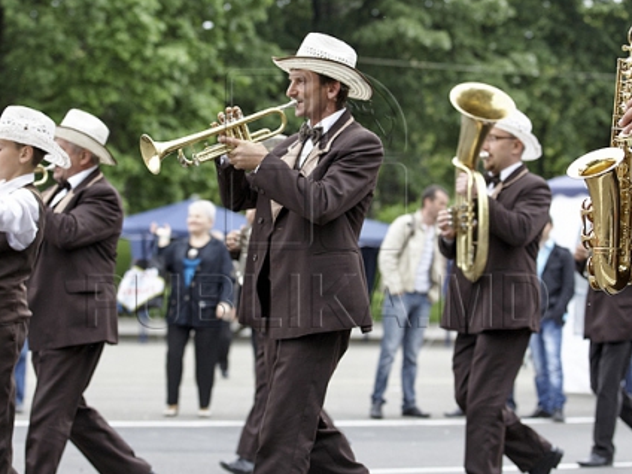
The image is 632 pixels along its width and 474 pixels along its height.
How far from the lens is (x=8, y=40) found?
24754 mm

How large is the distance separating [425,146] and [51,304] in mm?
21797

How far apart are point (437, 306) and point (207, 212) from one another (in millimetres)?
16730

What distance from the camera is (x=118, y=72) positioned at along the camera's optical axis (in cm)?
2739

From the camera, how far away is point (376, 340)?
3019 centimetres

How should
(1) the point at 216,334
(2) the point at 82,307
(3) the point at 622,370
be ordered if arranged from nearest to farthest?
(2) the point at 82,307, (3) the point at 622,370, (1) the point at 216,334

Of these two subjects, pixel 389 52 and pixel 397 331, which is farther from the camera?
pixel 389 52

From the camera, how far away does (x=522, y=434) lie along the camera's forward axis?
9406mm

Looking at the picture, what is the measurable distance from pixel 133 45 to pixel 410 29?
6115 millimetres

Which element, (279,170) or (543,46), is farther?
(543,46)

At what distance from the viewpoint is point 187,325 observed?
14581 millimetres

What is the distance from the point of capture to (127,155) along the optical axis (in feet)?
90.0

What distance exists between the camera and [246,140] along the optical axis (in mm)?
6560

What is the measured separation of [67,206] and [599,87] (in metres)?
24.3

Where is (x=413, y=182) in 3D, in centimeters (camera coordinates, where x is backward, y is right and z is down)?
(-2867, 180, -100)

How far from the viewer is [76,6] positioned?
26079 millimetres

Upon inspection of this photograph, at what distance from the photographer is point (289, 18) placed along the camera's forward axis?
3222cm

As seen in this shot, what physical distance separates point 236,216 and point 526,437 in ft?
40.3

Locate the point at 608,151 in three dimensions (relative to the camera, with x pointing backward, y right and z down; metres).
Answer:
(-5.58, 1.05, -0.31)

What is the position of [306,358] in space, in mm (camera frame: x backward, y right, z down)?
(-6520, -40, 507)

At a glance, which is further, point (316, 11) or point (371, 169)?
point (316, 11)

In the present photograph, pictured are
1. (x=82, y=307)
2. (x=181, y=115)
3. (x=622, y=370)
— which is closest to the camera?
(x=82, y=307)

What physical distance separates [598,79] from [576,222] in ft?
50.2
